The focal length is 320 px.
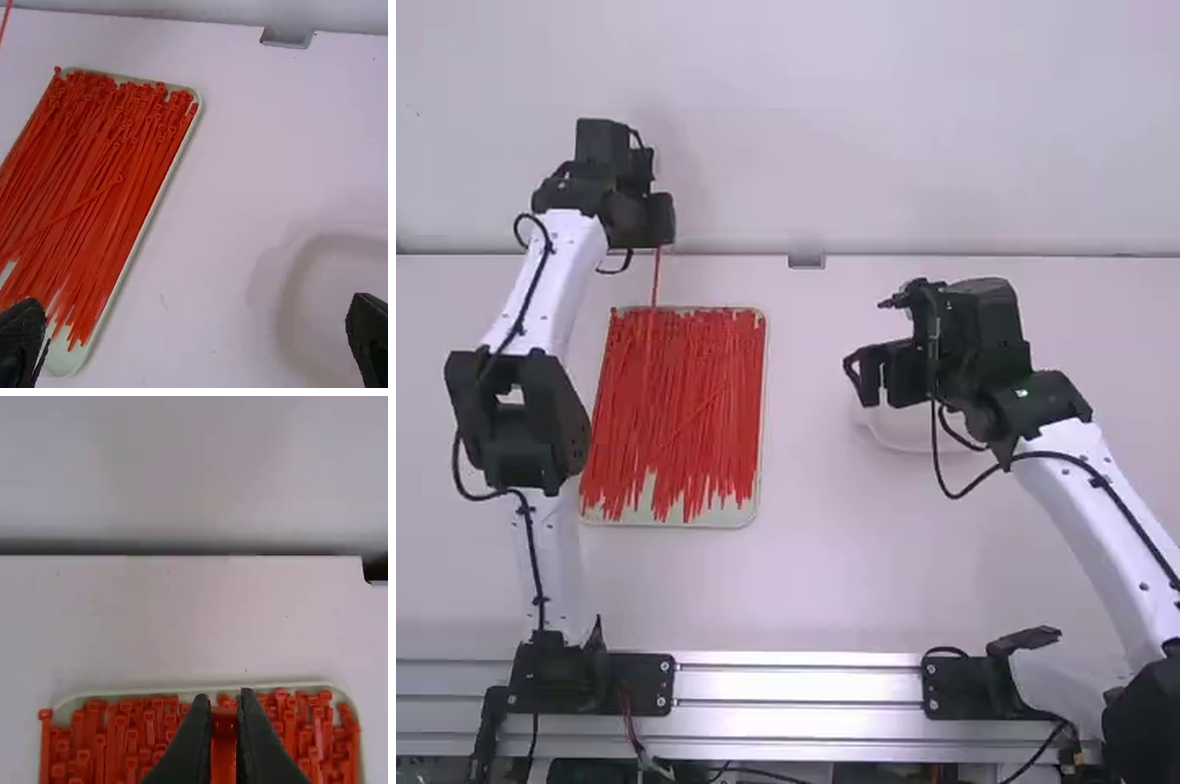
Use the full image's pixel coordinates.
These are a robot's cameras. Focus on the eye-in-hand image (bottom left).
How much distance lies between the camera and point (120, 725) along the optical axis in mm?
253

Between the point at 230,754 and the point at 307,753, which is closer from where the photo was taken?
the point at 230,754

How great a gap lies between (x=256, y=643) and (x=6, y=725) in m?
0.22

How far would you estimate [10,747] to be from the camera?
0.26 metres

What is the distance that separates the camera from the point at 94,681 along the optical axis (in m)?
0.27

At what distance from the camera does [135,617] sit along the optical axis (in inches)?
11.29

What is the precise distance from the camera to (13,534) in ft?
0.99

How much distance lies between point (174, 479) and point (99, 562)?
116 mm

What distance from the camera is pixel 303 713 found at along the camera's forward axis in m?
0.27

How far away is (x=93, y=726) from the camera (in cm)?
25.5

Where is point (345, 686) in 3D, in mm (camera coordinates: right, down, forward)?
(142, 91, 282)

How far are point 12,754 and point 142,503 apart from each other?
0.723ft

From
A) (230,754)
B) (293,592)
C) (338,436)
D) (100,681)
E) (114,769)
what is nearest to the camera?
(230,754)

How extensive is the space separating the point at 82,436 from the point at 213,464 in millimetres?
79

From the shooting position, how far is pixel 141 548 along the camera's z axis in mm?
334

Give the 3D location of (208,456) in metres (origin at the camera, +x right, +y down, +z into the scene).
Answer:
(0.010, -0.083, 0.198)
